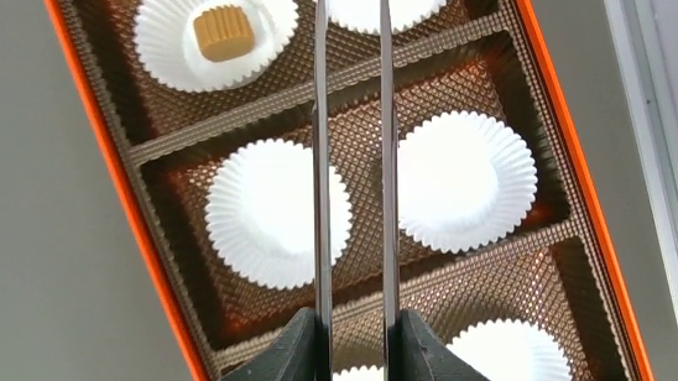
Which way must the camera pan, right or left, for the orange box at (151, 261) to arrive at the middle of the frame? left
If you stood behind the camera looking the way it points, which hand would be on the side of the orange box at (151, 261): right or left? left
